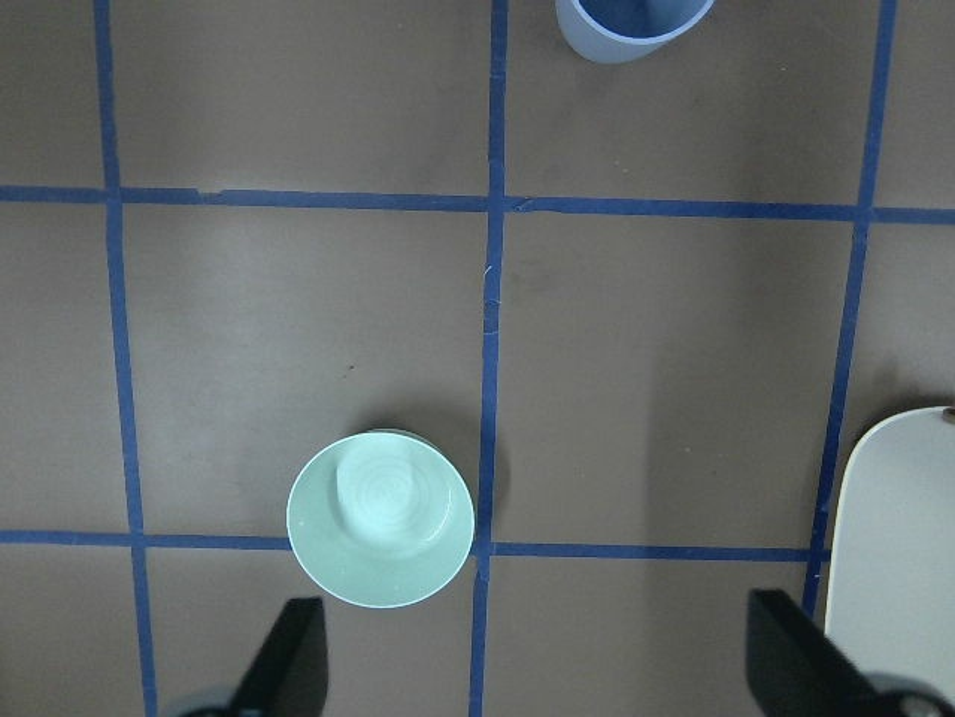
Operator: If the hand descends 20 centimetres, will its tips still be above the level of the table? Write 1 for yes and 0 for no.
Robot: 1.
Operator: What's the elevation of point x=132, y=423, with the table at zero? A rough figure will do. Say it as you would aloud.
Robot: Zero centimetres.
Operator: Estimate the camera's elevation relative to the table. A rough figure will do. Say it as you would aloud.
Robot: Forty-five centimetres.
